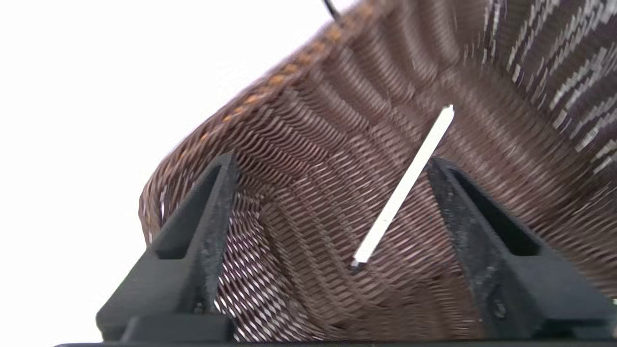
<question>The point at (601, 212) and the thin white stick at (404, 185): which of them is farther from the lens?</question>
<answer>The thin white stick at (404, 185).</answer>
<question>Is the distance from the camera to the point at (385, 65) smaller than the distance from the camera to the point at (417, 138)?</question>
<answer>Yes.</answer>
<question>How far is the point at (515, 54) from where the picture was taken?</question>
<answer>Approx. 208 mm.</answer>
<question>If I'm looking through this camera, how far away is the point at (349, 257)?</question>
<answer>Approx. 251 mm.</answer>
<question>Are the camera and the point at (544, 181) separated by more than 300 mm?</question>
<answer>No.</answer>
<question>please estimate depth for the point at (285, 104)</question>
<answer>Approx. 201 mm.</answer>
